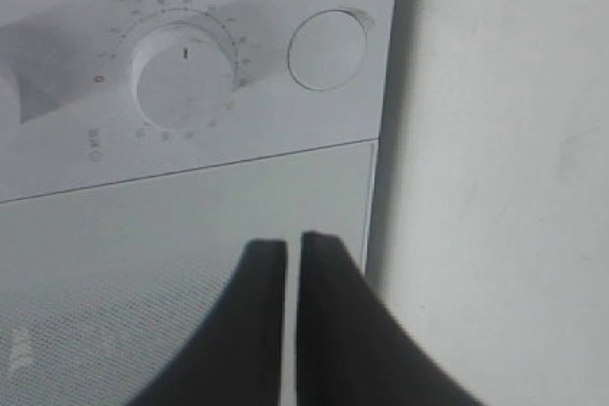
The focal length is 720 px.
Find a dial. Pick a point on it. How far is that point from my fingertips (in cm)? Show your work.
Where the fingertips would meet: pixel (290, 290), depth: about 12.0 cm
Dial: pixel (182, 81), depth: about 25.8 cm
Forward = object depth - fingertip depth = 25.8 - 12.0 = 13.8 cm
Right of the fingertips: about -3.9 cm
Down from the fingertips: about -3.9 cm
Total distance = sqrt(forward^2 + right^2 + down^2) = sqrt(13.8^2 + (-3.9)^2 + (-3.9)^2) = 14.9 cm
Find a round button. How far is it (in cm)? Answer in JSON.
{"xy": [328, 43], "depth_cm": 29.2}
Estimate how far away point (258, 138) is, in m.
0.30
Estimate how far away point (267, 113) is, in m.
0.30
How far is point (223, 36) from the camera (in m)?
0.27
